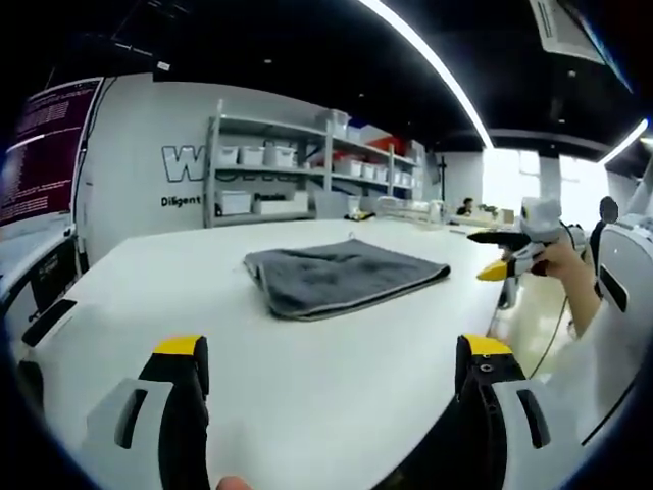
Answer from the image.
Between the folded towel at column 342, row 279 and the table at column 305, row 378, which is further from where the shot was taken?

the folded towel

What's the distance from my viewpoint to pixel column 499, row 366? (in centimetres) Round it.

6 cm

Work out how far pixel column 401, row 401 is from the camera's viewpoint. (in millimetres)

133 mm

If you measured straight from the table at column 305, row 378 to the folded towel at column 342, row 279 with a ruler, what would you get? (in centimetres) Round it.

22 cm

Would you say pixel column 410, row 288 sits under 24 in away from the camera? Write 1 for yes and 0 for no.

1

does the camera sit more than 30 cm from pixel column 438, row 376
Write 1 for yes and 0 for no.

0

